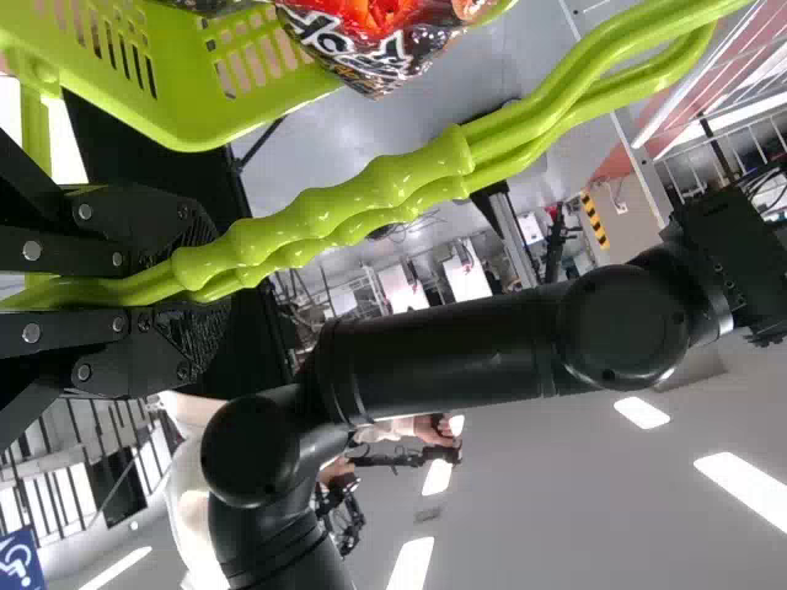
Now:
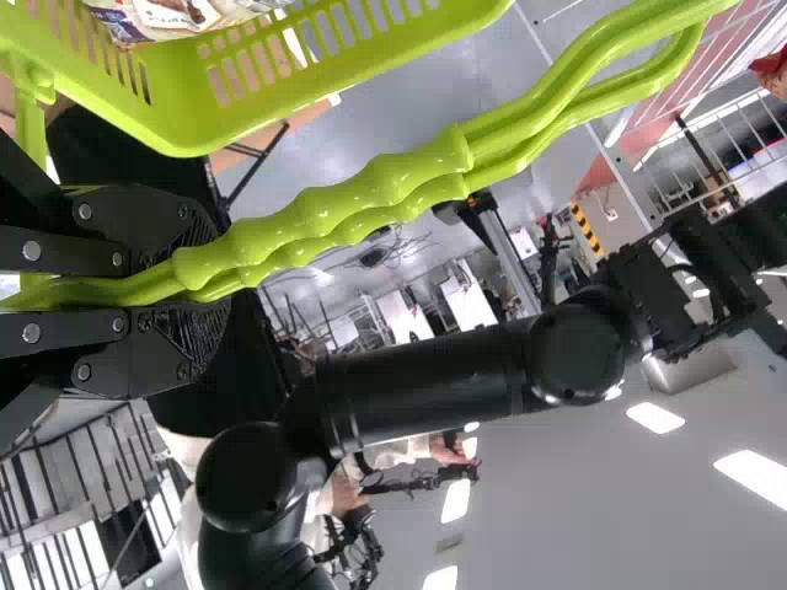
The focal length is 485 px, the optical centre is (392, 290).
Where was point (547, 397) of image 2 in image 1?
moved
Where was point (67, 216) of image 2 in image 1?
on the gripper
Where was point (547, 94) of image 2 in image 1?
moved
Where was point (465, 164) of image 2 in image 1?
moved
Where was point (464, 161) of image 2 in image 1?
moved
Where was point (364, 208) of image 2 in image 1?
moved
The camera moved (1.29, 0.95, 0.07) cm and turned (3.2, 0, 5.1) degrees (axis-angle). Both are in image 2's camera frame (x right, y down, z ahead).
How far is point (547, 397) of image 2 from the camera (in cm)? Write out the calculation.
Match in image 1: it moved, so can't triangulate
Estimated depth: about 35.7 cm
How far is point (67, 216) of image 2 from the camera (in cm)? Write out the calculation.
Match in image 1: it moves with the camera, so can't triangulate
Estimated depth: about 15.0 cm
